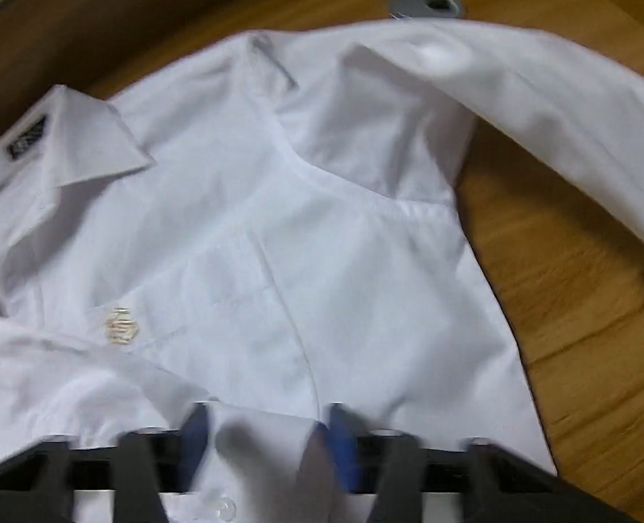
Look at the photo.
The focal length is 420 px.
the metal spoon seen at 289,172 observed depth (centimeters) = Not in this picture
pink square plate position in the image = Not in the image
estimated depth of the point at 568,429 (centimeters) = 13
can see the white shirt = Yes
